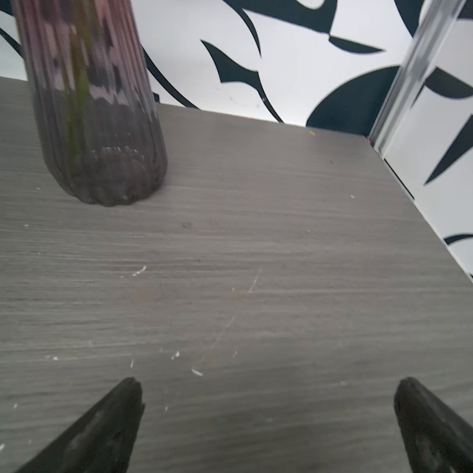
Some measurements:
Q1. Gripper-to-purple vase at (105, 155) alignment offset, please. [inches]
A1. left by 5.3; up by 1.9

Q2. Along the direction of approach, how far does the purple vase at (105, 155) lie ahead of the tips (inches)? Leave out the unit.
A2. 6.5

